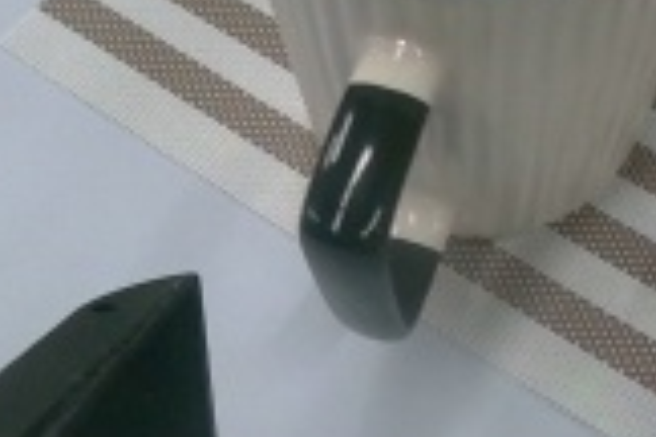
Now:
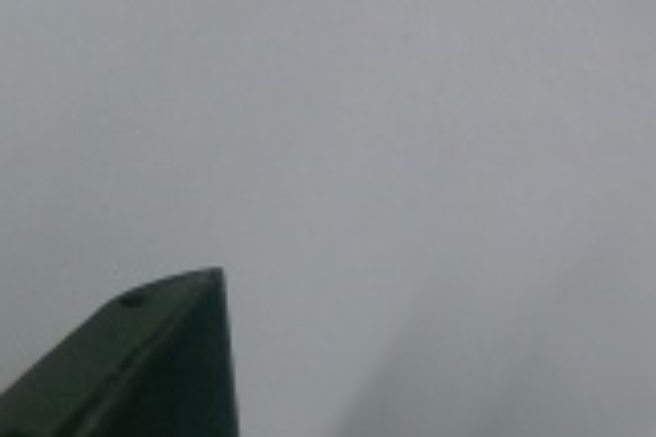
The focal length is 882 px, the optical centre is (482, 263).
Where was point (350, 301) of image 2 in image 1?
out of view
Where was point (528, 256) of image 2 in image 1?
out of view
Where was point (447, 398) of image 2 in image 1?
out of view
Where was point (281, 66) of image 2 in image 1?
out of view
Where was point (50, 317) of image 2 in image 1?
out of view
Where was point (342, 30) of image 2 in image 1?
out of view
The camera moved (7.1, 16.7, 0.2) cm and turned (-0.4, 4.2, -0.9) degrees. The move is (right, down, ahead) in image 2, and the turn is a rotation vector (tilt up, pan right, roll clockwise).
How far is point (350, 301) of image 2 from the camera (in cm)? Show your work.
Same point in image 1: out of view, so can't triangulate
Depth by eye ≈ 14.7 cm
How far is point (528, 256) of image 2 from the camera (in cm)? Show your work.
Same point in image 1: out of view, so can't triangulate
Depth by eye ≈ 15.4 cm
